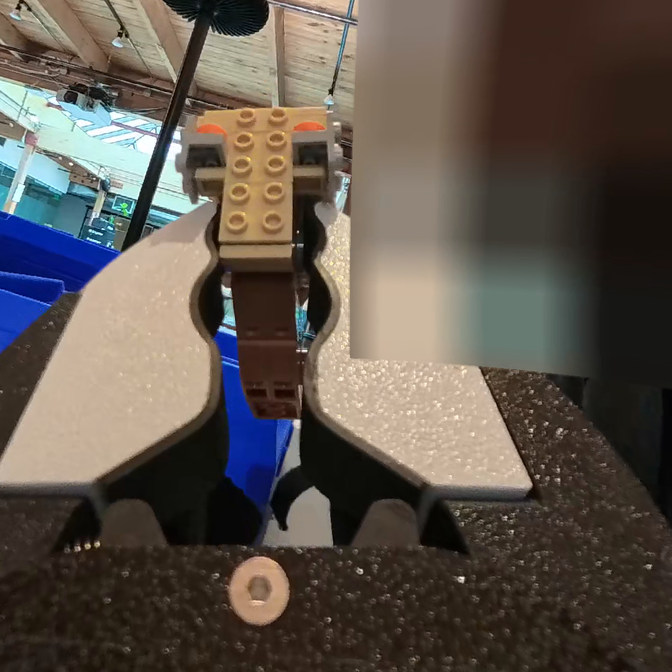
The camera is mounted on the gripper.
Query: Which is at a greater distance from the camera, pixel (x=226, y=582) or the partly built lego model at (x=257, y=189)?
Result: Probably the partly built lego model at (x=257, y=189).
Query: Tell me if pixel (x=75, y=305) is beyond 50 mm from the camera. Yes or no?
Result: Yes.
Query: How far off is the partly built lego model at (x=257, y=189) from pixel (x=211, y=327)?
Result: Estimated: 33 mm.
Query: Who's closer to the camera, pixel (x=293, y=405) or pixel (x=183, y=132)?
Result: Should be pixel (x=183, y=132).
Query: Depth difference? pixel (x=320, y=524) vs. pixel (x=213, y=439).
Result: My estimate is 335 mm.
Query: Find the distance between pixel (x=211, y=327) and the camera.
Result: 104 mm or so.
